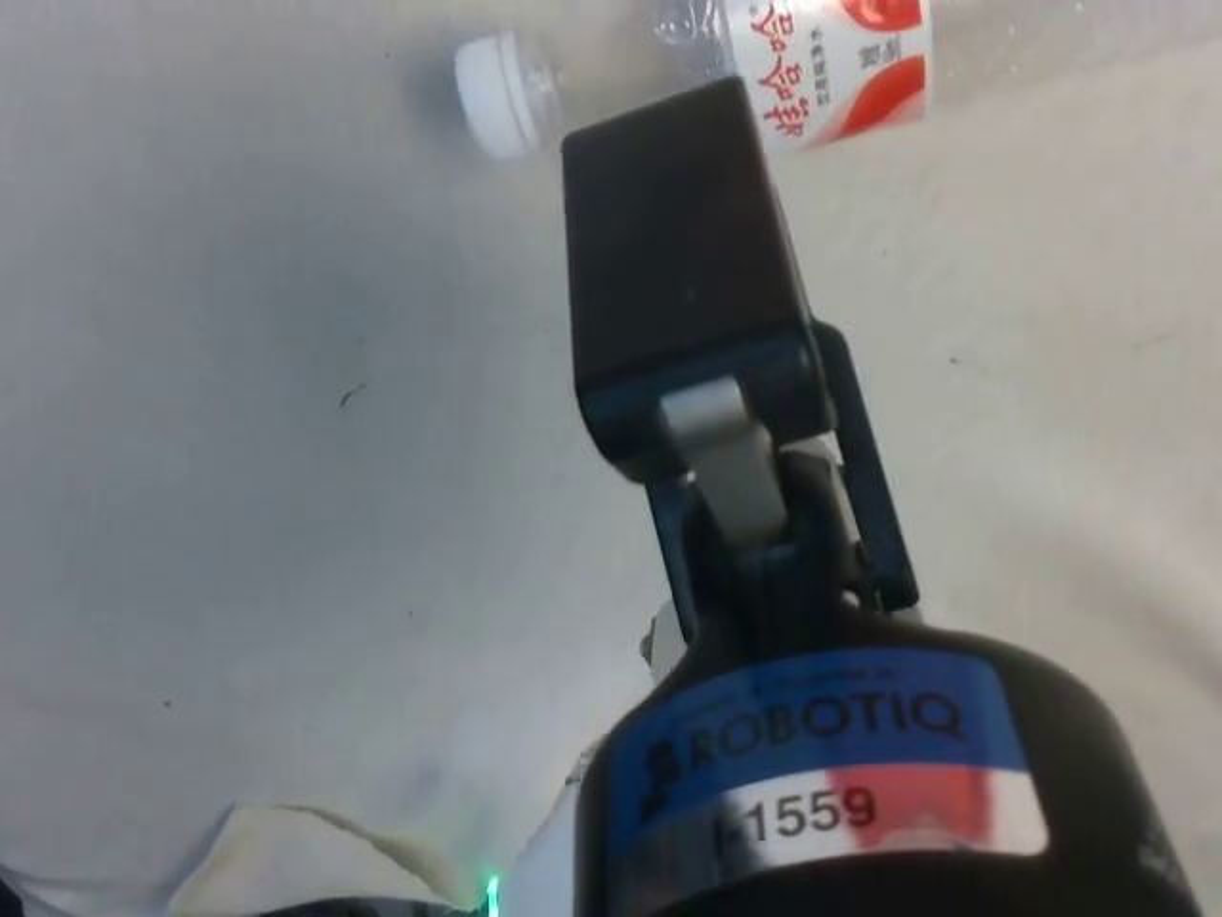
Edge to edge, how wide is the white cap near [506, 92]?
roughly 0.7 in
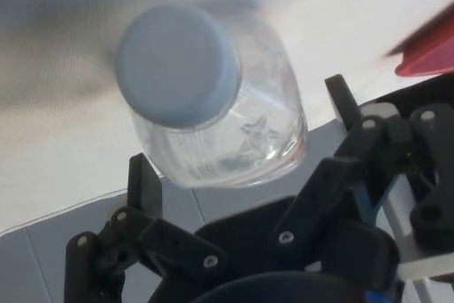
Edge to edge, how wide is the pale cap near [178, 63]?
roughly 1.2 in
